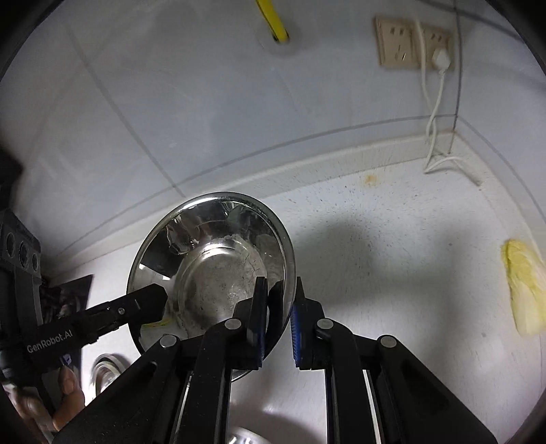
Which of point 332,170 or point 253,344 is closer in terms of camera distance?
point 253,344

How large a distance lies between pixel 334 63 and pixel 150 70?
0.823 feet

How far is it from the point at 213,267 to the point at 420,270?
0.266 metres

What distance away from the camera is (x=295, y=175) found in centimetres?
35.9

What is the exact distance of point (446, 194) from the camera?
27.4 centimetres

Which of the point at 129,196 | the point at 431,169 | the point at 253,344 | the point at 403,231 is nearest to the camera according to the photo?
the point at 253,344

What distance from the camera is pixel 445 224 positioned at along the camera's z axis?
0.250m

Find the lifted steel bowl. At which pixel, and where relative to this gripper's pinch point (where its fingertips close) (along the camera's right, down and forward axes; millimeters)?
(212, 266), offset (-54, -4, 44)

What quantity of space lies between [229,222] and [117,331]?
42.0 cm

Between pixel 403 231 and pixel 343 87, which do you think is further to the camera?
pixel 403 231

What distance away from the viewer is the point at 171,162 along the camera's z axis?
31.9cm

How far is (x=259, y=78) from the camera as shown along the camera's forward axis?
0.736 ft

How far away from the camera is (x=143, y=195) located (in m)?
0.369

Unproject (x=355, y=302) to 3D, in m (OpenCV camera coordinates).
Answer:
(0.107, 0.095, 0.244)

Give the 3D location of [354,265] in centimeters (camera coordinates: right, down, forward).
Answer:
(11.3, 5.1, 27.2)

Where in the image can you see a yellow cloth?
(524, 290)

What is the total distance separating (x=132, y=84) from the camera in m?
0.189

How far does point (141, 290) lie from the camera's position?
5.70 inches

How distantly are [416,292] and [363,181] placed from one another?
0.699 ft
